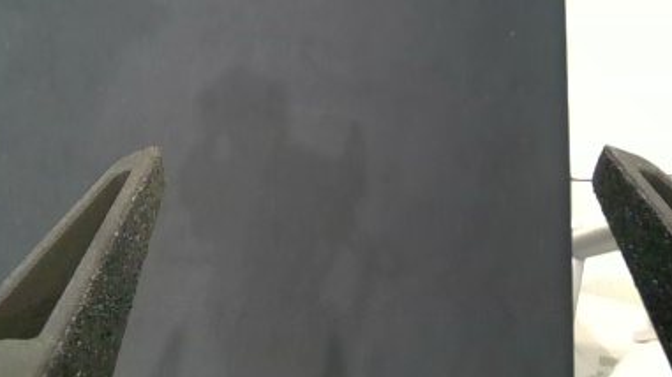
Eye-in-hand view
### how far between point (283,32) and point (290,44)
(in inches)
0.4 in

### How far does point (283,32) lie from the point of view of this shot? (in inches)
17.3 in

### Tell me the distance between the camera and point (360,13). (in inches)
18.2 in

### For this image, determine the depth of point (290,44). (in inches)
17.3 in

### Camera distance of point (37,291)? (in inches)
3.4 in

### Depth of point (179,155) from the viewer? (in inches)
15.5 in

### Tell me the distance from the viewpoint to point (330,62). (in inches)
17.5 in

### How far back from the lens is point (487,113)? (in inches)
18.5 in

